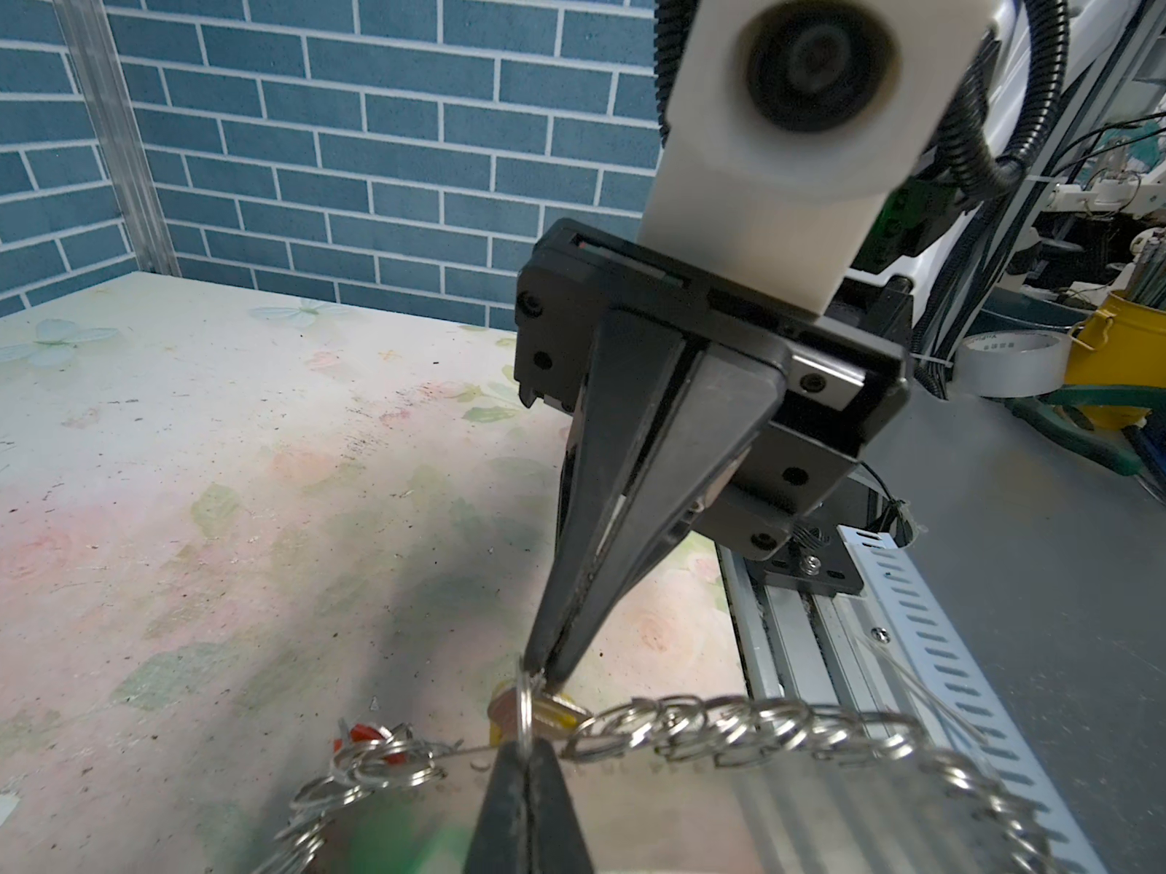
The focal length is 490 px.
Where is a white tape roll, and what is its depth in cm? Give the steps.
Position in the image: (1004, 362)
Edges: (1011, 331), (1011, 397)
Size in the image = 397 − 331 = 66 px
True size ≈ 7.6 cm
Depth = focal length × true size ÷ size in the image = 490 × 7.6 ÷ 66 = 56.4 cm
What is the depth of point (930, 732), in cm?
24.6
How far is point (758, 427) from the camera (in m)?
0.10
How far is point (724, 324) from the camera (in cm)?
11.1
